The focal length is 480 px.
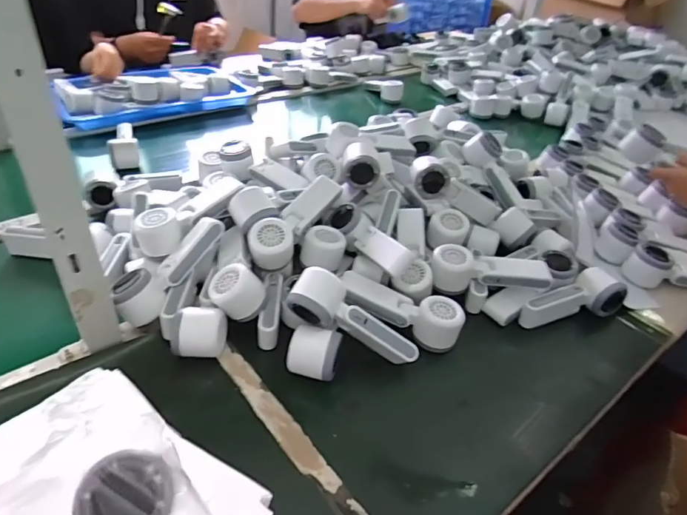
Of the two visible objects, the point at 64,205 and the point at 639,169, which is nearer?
the point at 64,205

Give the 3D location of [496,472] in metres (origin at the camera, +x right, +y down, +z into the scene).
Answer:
(0.164, 0.230, 0.520)

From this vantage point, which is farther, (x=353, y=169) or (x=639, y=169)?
(x=639, y=169)

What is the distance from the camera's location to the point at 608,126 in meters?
1.196

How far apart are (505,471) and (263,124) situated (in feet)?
4.050

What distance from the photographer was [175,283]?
23.70 inches

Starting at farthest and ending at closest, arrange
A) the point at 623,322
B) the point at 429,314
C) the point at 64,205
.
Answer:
the point at 623,322 > the point at 429,314 > the point at 64,205

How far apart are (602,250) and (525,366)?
0.326 metres

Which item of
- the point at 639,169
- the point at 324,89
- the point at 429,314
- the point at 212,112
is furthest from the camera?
the point at 324,89

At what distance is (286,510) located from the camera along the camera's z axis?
0.436 m

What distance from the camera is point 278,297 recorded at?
0.623m

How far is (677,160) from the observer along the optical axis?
0.831m

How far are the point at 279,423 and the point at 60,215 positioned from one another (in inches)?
12.21

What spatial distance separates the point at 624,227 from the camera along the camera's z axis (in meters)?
0.807

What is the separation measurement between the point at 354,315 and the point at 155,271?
0.885ft

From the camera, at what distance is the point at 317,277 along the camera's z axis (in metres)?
0.564

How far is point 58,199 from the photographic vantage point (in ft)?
1.469

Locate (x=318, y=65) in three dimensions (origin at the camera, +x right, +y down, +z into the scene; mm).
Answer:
(-79, -610, 1497)

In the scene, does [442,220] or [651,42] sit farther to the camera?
[651,42]

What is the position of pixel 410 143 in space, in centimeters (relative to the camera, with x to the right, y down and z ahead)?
(12.4, -21.3, 88.3)

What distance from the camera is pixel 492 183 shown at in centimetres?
85.6

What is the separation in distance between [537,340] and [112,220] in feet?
2.118

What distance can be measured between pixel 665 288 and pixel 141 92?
1.168 m
